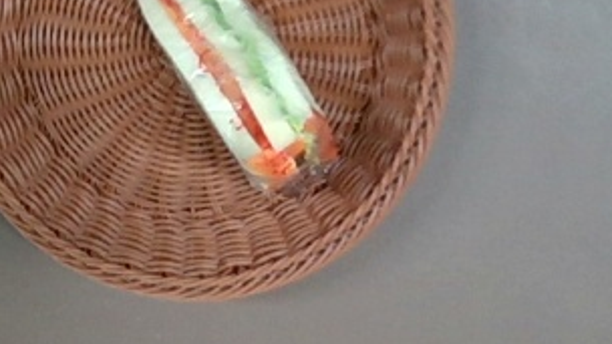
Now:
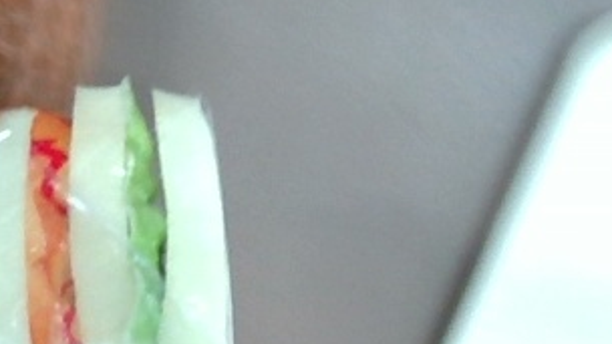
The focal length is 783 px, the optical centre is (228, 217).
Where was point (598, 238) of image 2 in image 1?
out of view
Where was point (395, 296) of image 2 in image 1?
out of view
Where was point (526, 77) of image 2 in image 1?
out of view
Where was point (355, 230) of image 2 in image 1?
out of view
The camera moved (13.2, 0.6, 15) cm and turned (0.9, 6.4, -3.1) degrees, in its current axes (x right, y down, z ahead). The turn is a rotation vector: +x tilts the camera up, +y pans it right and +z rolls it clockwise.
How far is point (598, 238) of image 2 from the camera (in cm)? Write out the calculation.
In image 1: out of view, so can't triangulate
Estimated depth ≈ 38.2 cm
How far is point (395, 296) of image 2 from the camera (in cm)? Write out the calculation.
In image 1: out of view, so can't triangulate
Estimated depth ≈ 38.7 cm
